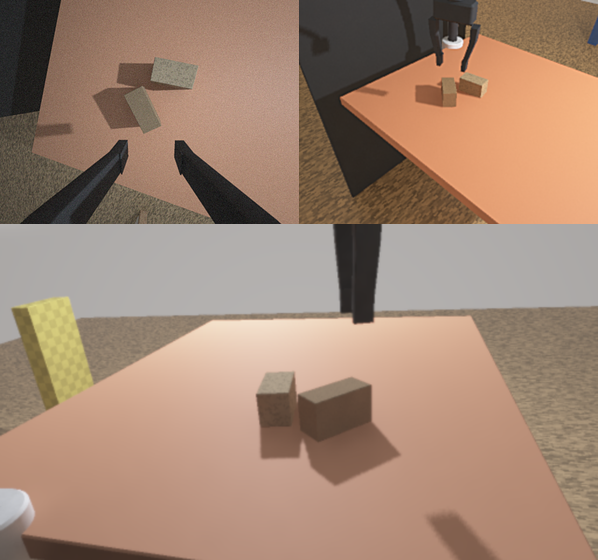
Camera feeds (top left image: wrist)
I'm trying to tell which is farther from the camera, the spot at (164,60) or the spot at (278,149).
spot at (278,149)
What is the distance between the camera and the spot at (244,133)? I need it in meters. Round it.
0.27
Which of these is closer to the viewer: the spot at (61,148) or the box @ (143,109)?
box @ (143,109)
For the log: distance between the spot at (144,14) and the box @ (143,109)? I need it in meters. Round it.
0.20
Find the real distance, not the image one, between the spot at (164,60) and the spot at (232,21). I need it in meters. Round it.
0.17
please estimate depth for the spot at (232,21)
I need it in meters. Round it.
0.23
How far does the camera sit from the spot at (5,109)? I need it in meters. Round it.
0.41
